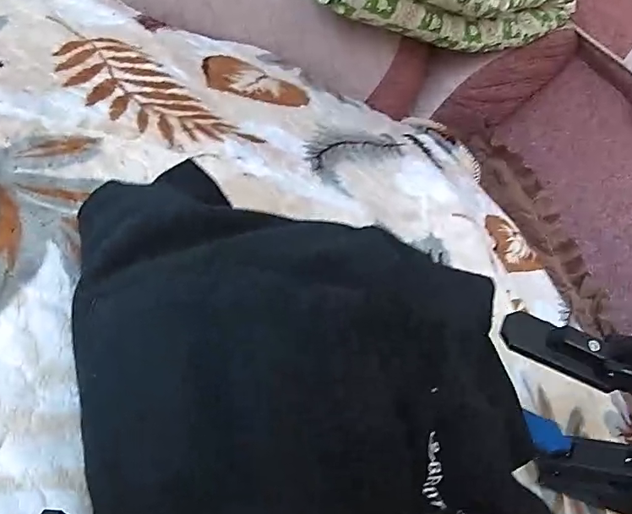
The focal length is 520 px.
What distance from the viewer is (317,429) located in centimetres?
13.1

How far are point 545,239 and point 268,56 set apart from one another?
0.47 meters

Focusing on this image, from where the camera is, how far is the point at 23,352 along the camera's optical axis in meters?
0.14

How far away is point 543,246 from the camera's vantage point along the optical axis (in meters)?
0.74

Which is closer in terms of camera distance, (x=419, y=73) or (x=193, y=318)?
(x=193, y=318)

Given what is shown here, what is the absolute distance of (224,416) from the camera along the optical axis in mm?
125

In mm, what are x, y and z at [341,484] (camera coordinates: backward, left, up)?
(-122, -8, -57)

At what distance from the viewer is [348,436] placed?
0.14m

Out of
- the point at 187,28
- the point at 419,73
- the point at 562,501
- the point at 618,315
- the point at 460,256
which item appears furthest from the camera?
the point at 419,73

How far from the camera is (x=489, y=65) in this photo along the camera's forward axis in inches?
31.32

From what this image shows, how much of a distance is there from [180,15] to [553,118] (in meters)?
0.62

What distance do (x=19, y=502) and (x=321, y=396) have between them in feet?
0.29

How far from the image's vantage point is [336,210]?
0.37m

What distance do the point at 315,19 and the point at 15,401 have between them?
0.63 meters

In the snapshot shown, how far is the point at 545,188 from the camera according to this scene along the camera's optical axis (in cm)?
79.1

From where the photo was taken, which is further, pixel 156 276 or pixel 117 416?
pixel 156 276

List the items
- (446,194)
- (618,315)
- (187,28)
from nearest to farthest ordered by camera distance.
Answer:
1. (446,194)
2. (187,28)
3. (618,315)

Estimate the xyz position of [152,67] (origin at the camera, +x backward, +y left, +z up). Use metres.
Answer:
(-0.371, 0.119, 0.152)

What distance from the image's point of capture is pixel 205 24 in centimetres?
59.0

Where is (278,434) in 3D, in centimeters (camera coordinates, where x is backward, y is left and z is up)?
(-12.6, 0.9, -4.5)

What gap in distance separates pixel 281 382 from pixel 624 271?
70.4cm

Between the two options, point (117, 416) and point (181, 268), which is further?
point (181, 268)

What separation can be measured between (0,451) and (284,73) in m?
0.58
